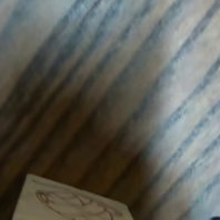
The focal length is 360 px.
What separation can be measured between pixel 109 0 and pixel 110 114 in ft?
0.10

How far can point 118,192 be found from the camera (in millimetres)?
107

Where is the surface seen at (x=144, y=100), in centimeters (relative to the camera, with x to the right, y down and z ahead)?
(0.9, -0.3, 10.4)

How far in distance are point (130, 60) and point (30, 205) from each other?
4.7 cm

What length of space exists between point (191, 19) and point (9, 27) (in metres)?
0.05

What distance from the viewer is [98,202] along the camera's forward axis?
10.0cm

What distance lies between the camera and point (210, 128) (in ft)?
0.35

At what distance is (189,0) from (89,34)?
2.9 centimetres

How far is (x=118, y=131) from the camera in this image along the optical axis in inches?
4.11

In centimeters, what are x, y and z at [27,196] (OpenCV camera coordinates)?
(-2.1, 2.2, 8.8)

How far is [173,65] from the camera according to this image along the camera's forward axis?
0.10 meters

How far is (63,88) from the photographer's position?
0.331 feet

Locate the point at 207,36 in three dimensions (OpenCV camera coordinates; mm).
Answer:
(26, -20, 103)

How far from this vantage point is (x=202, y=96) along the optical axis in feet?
0.35

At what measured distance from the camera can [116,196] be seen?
107mm

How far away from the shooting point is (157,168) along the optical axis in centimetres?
10.7
